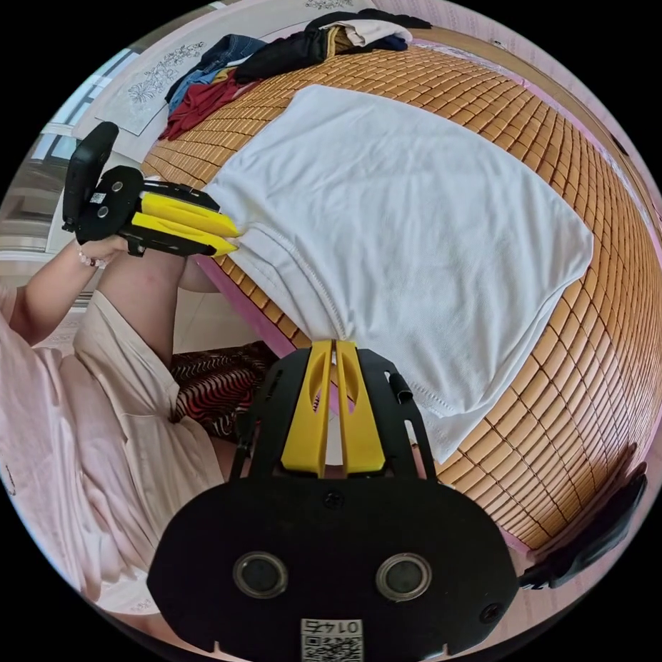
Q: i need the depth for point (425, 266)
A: 169mm
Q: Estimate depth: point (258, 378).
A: 450mm
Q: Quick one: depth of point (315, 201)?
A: 199mm
